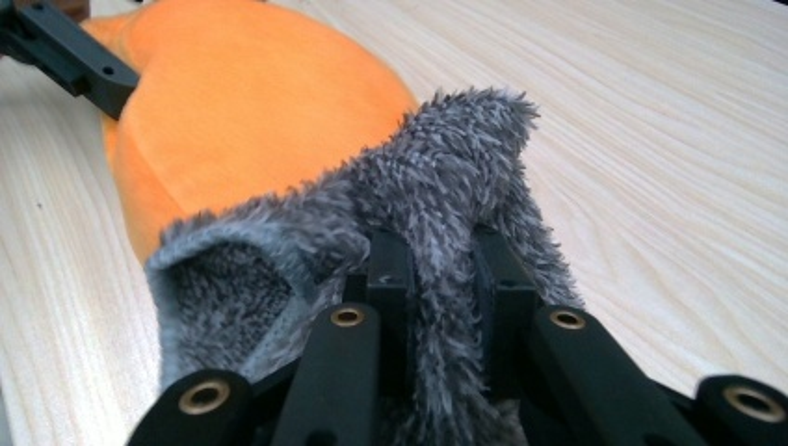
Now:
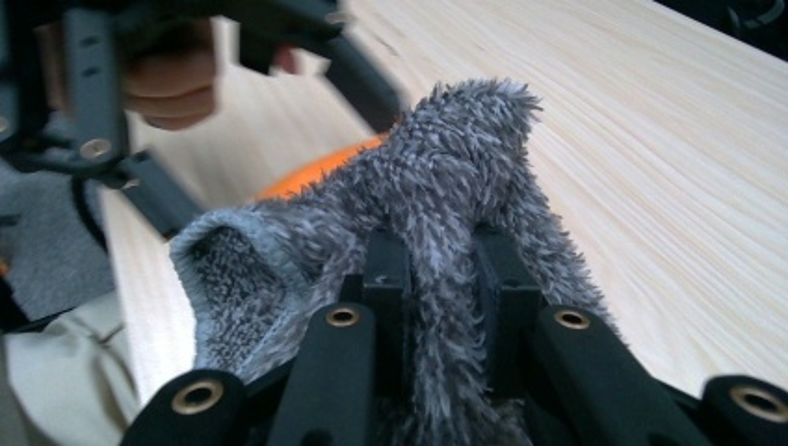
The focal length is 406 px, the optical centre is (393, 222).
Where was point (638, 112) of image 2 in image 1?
[559, 32]
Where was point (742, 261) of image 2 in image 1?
[668, 161]
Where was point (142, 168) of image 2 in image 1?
moved
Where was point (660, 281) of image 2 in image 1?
[589, 189]
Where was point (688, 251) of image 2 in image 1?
[615, 158]
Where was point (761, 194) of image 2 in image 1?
[682, 97]
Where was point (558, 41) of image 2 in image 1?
out of view
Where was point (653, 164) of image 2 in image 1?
[576, 79]
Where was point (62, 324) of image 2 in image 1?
out of view
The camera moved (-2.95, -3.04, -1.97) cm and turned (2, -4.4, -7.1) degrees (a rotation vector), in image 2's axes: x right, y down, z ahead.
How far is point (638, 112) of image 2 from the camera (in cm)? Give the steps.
Same point in image 1: (559, 32)
Lens distortion: small
Corrected for the turn = (559, 32) rotated by (-2, 4.4, 7.1) degrees = (616, 67)
Parallax in y = 67 - 112 = -45 px
Pixels from centre = 67 - 222 = -155 px
Depth = (focal length · move down - pixels from centre · move ahead) / parallax = (406 · (-3.04) - (-155) · (-1.97)) / (-45) = (-1234.24 - 305.35) / (-45) = -1539.59 / (-45) = 34.2 cm
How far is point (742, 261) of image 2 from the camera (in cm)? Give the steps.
Same point in image 1: (668, 161)
Lens distortion: small
Corrected for the turn = (668, 161) rotated by (-2, 4.4, 7.1) degrees = (720, 211)
Parallax in y = 211 - 261 = -50 px
Pixels from centre = 211 - 222 = -11 px
Depth = (focal length · move down - pixels from centre · move ahead) / parallax = (406 · (-3.04) - (-11) · (-1.97)) / (-50) = (-1234.24 - 21.67) / (-50) = -1255.91 / (-50) = 25.1 cm
